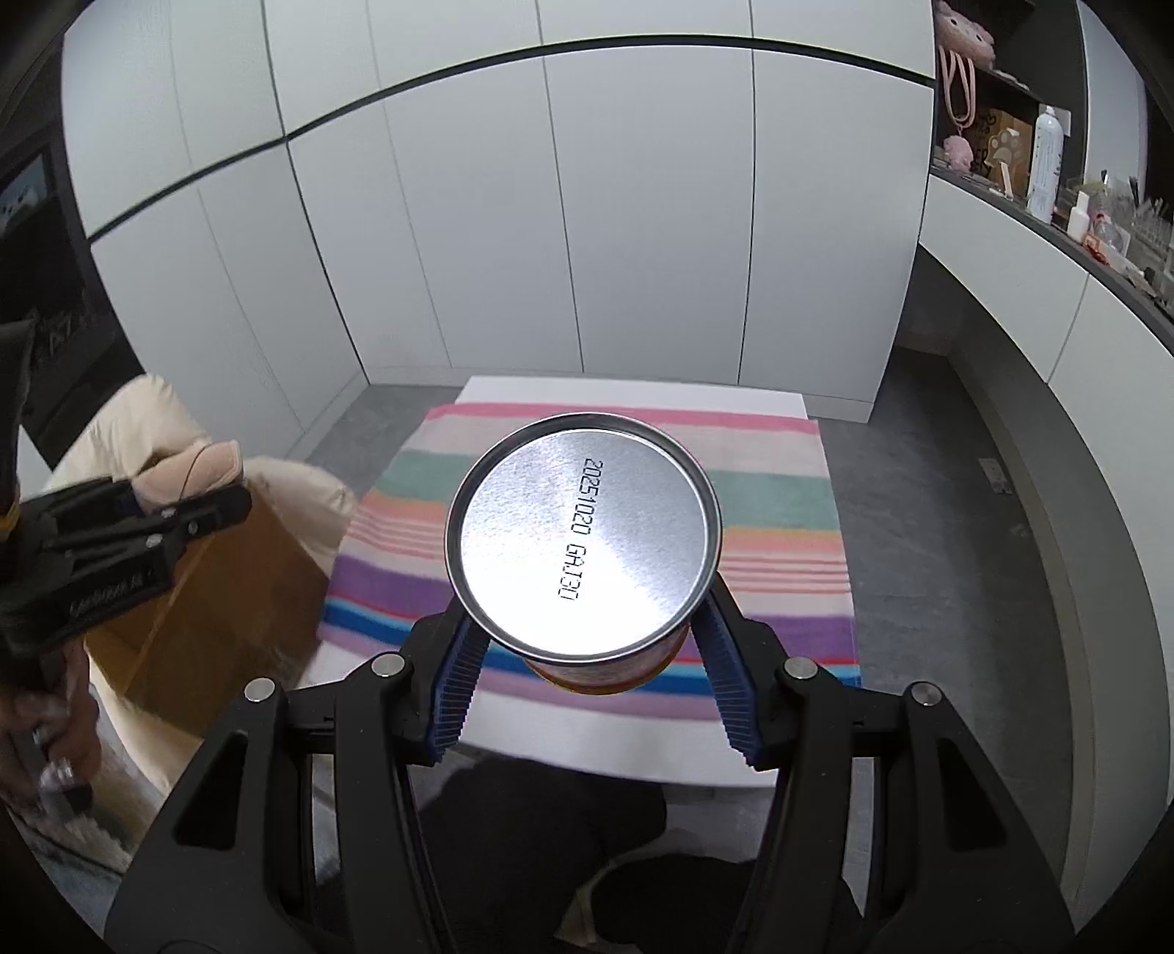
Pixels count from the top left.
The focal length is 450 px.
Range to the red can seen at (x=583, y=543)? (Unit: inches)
3.3 in
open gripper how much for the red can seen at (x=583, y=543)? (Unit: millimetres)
52 mm
